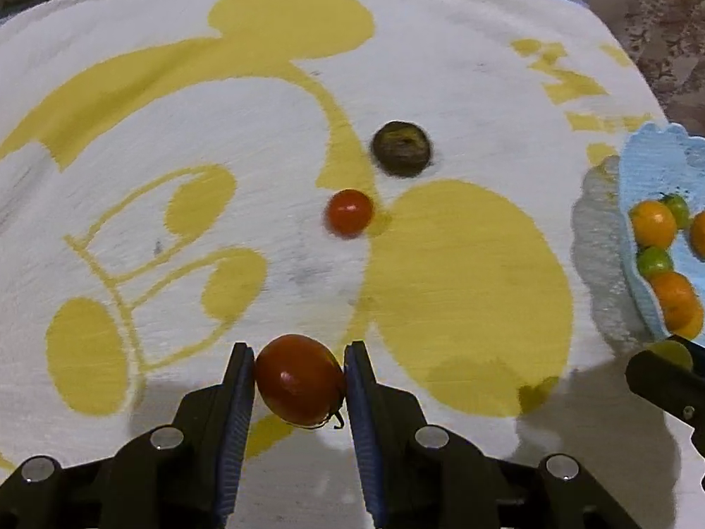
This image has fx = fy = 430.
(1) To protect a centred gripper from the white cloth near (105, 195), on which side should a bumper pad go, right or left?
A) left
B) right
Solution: A
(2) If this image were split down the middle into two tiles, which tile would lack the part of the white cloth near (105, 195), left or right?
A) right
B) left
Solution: A
